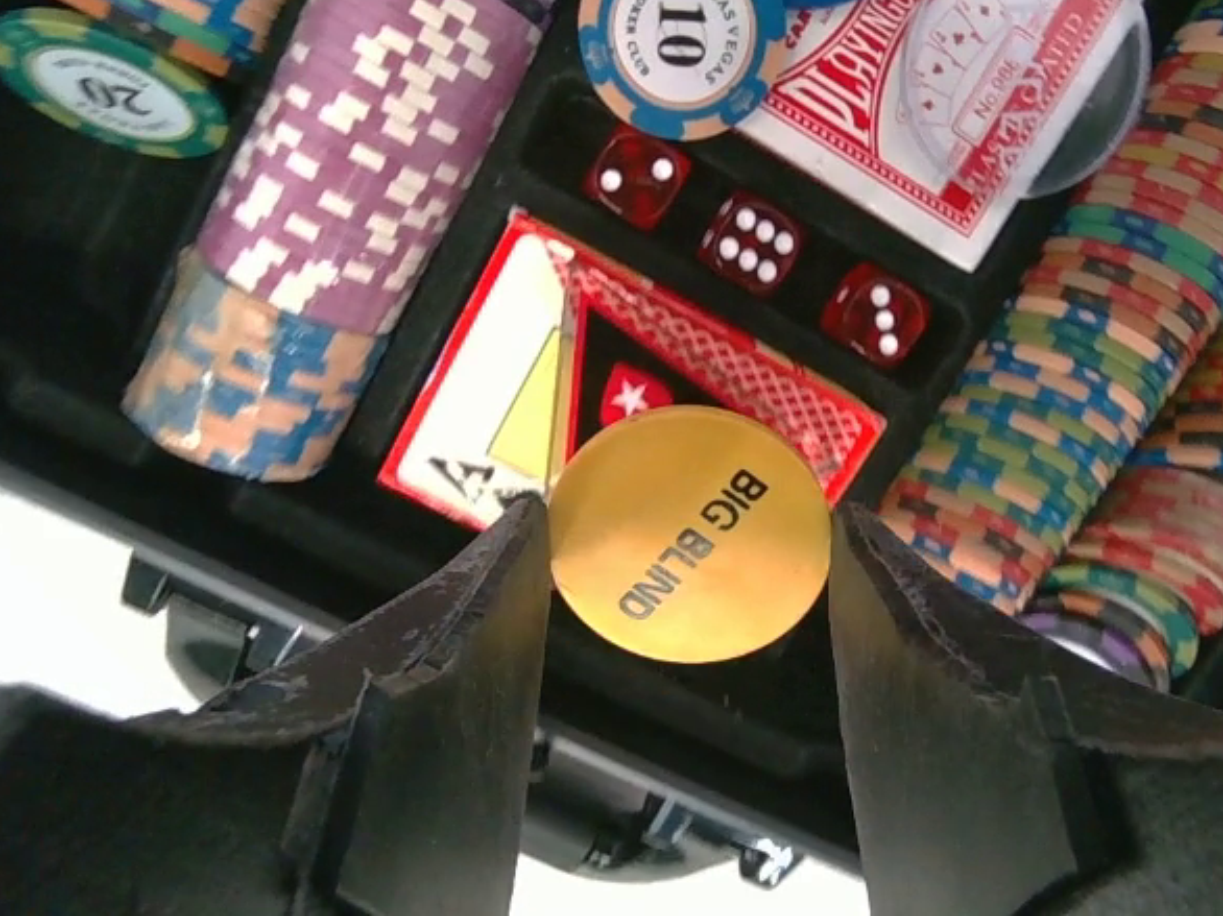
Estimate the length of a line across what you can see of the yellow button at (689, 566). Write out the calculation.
True size ≈ 4.4 cm
Edges: (689, 405), (689, 662)
Size in pixels = 662 - 405 = 257 px
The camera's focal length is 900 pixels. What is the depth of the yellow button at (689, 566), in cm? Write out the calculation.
Distance = focal length * true size / size in pixels = 900 * 4.4 / 257 = 15.4 cm
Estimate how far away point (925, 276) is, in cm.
19.3
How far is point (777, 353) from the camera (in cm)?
19.1
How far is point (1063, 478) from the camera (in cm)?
18.5
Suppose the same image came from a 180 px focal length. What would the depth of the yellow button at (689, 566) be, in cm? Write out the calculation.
Distance = focal length * true size / size in pixels = 180 * 4.4 / 257 = 3.1 cm
